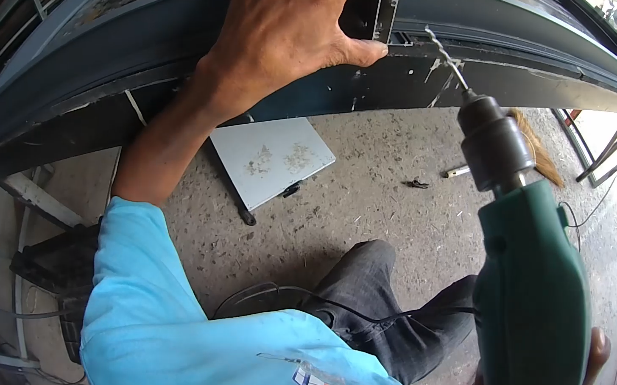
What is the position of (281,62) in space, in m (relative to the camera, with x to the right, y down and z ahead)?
(-0.016, -0.074, 0.136)

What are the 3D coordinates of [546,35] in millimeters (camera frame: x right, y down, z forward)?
(333, -209, 193)

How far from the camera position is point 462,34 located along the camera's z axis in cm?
18.6

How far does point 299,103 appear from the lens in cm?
23.4

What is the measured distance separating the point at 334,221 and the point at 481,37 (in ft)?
2.574

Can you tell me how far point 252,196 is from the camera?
36.40 inches

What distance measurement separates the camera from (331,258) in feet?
2.822

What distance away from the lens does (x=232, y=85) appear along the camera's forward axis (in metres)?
0.141

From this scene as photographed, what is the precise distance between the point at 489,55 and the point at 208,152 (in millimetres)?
1037

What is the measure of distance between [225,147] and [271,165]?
201mm

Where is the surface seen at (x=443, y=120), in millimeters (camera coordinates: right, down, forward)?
(652, -335, 1097)

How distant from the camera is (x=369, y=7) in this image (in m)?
0.167

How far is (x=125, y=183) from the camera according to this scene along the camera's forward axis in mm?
216

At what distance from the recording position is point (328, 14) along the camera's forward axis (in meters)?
0.121

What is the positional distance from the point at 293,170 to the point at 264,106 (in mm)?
727

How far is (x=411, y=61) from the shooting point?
0.199m

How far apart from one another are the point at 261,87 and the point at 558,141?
189.4 cm

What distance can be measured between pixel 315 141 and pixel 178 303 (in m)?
0.872
